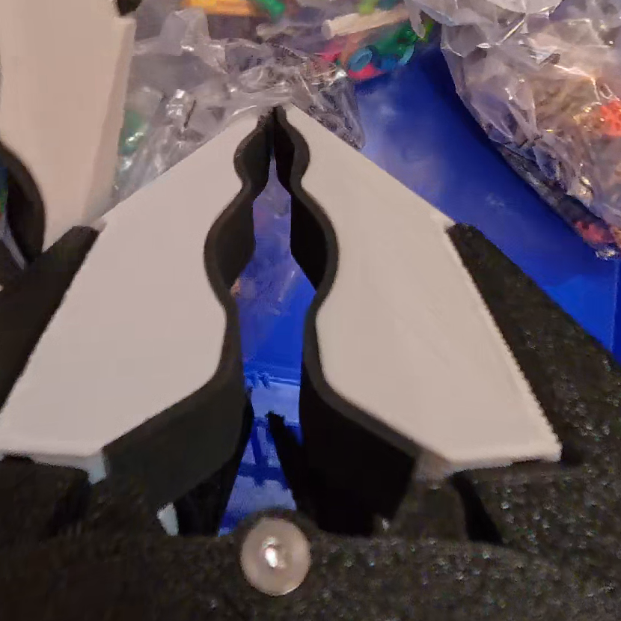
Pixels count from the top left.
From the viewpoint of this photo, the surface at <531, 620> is six centimetres away.
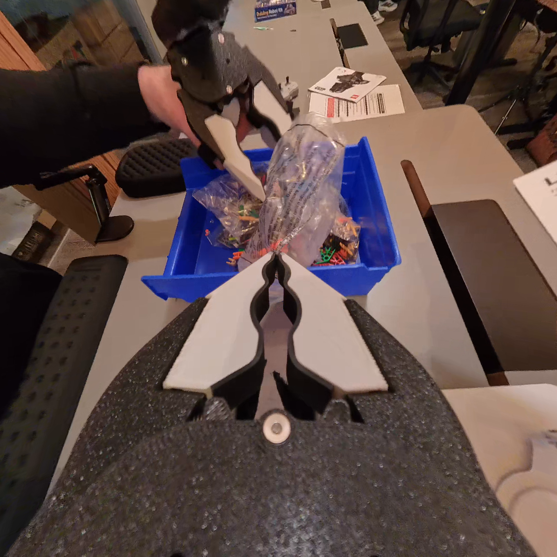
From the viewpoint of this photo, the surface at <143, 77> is twenty-six centimetres away.
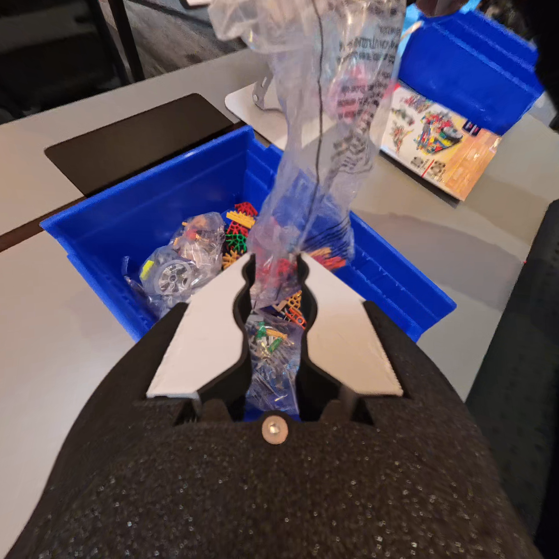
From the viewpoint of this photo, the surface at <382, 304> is twenty-seven centimetres away.
